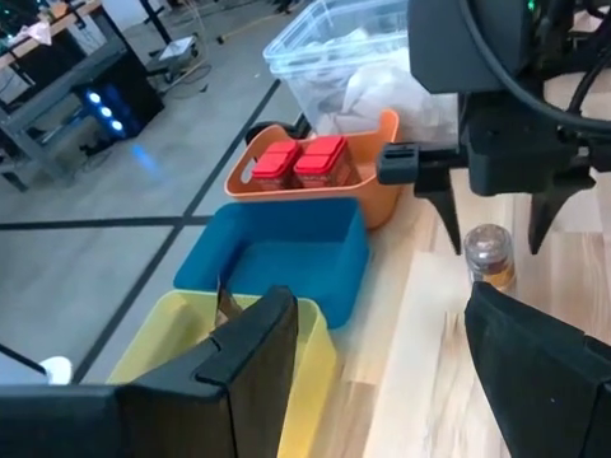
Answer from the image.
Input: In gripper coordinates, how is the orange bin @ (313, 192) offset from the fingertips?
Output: left: 1.7 in, down: 2.3 in and forward: 13.7 in
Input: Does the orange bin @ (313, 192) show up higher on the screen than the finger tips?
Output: yes
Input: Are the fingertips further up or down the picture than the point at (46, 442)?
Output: up
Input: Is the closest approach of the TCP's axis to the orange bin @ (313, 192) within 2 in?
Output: no
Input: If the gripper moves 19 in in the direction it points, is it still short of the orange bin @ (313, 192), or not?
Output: no
